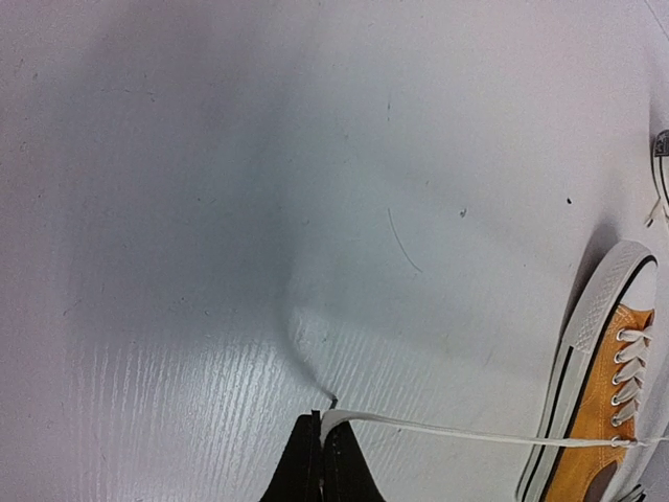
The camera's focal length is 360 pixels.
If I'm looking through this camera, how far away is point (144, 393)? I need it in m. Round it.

0.13 m.

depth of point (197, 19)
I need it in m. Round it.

0.12 m.

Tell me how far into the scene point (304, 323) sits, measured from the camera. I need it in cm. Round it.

15 cm.

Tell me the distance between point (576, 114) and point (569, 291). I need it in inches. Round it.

5 in.

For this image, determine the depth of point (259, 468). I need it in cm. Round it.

15 cm.

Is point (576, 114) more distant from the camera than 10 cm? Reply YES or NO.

YES.

